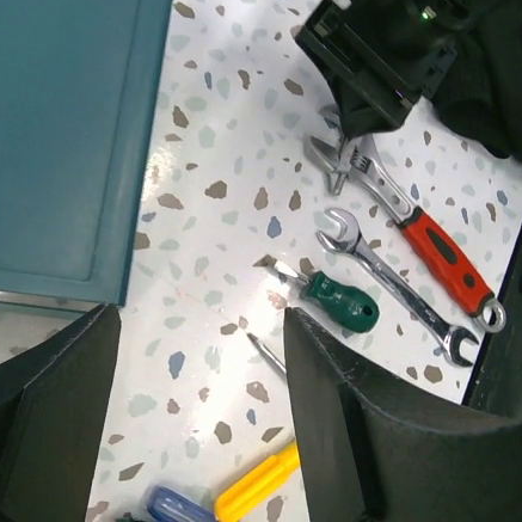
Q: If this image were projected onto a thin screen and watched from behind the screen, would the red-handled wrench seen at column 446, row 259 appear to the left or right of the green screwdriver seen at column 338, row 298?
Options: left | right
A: left
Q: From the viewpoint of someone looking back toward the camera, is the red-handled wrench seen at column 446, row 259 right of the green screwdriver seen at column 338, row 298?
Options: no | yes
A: no
